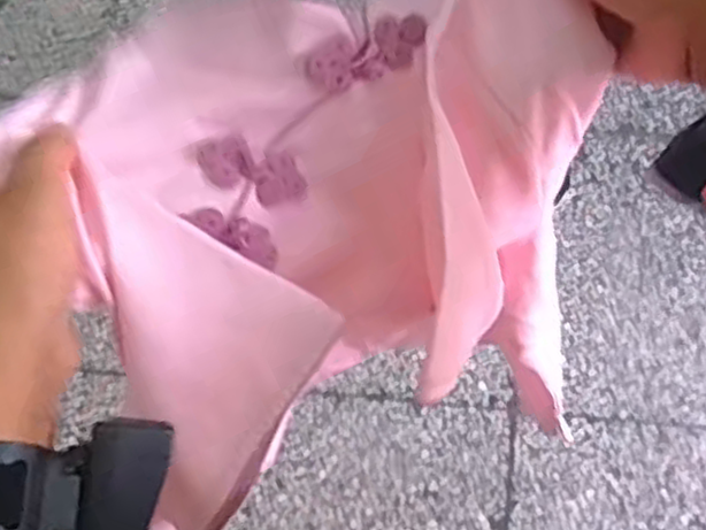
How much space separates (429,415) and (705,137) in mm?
1101

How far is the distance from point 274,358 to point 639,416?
113.3 cm

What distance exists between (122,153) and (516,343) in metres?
0.272

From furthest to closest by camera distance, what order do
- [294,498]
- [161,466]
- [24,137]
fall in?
[294,498] > [24,137] > [161,466]

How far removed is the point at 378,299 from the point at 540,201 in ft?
0.340

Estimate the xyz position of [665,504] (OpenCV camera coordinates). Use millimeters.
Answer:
(493, 378, 1299)

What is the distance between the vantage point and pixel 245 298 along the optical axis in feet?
1.204

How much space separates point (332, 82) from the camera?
373 millimetres

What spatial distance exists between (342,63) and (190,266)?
11.4 cm

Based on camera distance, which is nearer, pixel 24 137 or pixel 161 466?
pixel 161 466

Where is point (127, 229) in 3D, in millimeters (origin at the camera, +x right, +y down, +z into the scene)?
(-95, -15, 345)

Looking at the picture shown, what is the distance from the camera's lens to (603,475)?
1.326 meters

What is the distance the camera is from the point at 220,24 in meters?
0.395

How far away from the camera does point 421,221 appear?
392mm

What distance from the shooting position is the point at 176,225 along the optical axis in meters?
0.352

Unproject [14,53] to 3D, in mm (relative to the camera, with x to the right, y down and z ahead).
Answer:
(-737, -460, 1782)

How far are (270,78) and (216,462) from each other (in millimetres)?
179

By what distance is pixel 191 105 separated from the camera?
38.0cm

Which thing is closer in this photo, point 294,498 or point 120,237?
point 120,237

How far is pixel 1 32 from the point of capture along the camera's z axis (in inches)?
71.29

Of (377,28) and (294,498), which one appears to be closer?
(377,28)

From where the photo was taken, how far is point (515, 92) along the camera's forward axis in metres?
0.366

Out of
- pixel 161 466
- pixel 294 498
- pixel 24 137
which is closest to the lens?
pixel 161 466
